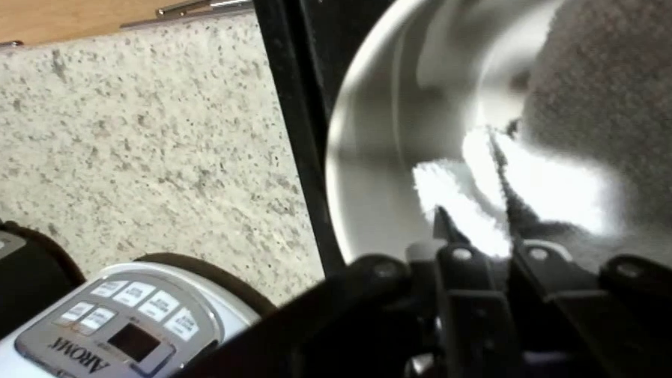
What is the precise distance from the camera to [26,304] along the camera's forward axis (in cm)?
53.1

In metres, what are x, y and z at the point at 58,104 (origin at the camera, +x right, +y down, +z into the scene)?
(-0.220, -0.068, 0.449)

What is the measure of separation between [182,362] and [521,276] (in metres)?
0.287

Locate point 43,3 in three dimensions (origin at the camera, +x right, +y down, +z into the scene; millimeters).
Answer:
(-542, -347, 1046)

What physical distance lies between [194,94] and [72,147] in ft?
0.531

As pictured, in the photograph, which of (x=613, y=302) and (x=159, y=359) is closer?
(x=613, y=302)

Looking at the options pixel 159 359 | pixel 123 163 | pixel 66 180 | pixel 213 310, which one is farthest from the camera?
pixel 66 180

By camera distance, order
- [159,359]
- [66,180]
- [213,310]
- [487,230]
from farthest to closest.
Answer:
[66,180] > [213,310] > [159,359] > [487,230]

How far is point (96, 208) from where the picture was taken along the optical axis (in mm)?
494

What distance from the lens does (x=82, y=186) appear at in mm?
488

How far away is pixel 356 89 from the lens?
151 millimetres

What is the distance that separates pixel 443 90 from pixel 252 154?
200mm

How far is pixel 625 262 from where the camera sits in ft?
0.393

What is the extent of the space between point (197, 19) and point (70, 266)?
33.4 cm

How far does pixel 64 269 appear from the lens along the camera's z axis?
571 millimetres

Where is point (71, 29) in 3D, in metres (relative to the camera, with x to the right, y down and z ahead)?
(-0.510, -0.310, 1.087)

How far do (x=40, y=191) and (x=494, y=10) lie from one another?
0.486 metres

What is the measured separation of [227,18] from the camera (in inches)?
13.12

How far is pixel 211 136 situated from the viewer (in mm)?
380

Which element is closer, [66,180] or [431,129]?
[431,129]

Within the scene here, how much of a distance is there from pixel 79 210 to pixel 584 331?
0.497m

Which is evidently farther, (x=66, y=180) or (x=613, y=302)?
(x=66, y=180)

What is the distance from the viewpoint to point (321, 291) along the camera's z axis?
0.374 feet
